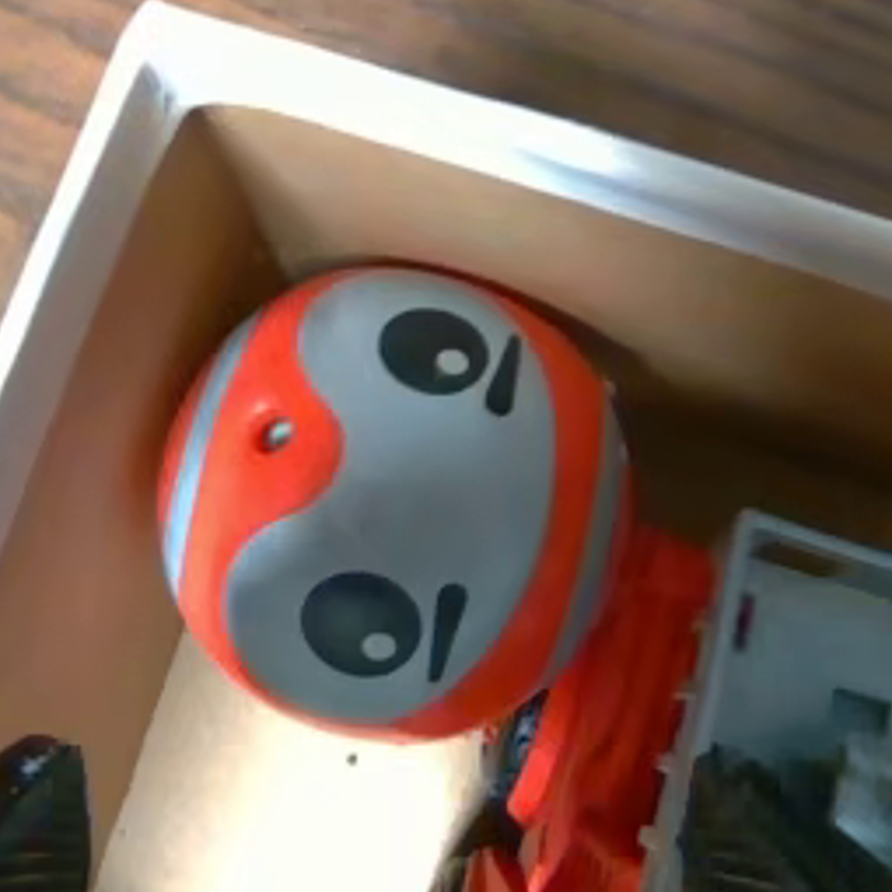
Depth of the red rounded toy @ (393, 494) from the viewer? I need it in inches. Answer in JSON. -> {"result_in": 4.6}
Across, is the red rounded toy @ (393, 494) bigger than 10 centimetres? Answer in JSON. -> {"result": false}
